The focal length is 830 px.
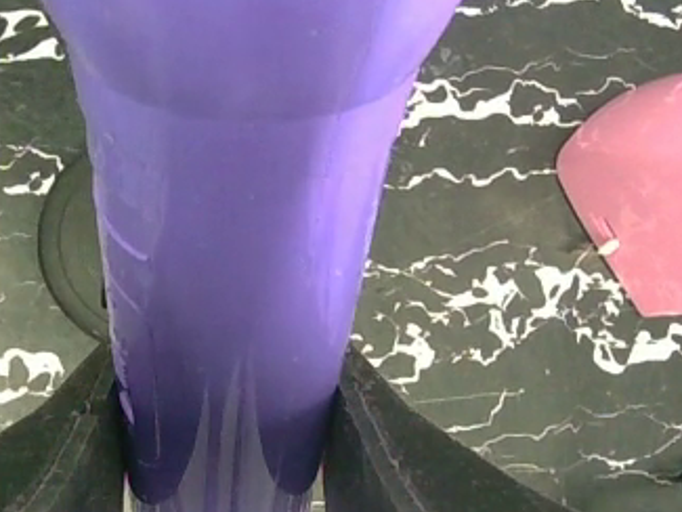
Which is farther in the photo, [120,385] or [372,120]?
[120,385]

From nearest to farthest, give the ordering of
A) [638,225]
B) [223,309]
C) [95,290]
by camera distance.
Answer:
1. [223,309]
2. [95,290]
3. [638,225]

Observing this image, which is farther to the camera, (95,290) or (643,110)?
(643,110)

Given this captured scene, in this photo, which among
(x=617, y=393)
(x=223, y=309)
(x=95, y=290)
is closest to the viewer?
(x=223, y=309)

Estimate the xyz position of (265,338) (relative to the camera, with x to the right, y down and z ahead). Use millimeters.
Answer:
(-10, 10, 103)

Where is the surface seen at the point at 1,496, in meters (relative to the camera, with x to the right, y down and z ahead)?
(-0.033, 0.023, 0.076)

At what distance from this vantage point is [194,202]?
0.086 metres

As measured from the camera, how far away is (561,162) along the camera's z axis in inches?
17.89

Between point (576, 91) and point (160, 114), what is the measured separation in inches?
16.40

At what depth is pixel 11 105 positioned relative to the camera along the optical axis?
0.380m

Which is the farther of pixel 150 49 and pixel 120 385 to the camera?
pixel 120 385

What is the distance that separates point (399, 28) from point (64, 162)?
1.123 feet

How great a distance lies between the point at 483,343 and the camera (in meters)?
0.450

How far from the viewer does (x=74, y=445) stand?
91 mm

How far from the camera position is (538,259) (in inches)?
18.01

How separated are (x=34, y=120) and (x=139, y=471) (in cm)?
29.8

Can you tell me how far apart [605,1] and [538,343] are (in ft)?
0.622

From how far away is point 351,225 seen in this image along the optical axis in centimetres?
9.7

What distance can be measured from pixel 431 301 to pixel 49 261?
0.645 feet

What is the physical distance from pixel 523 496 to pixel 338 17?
1.91 inches

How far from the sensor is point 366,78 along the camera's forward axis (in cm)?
7.9

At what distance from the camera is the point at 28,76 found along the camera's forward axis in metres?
0.382

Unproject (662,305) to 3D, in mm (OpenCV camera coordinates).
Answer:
(166, 26, 453)
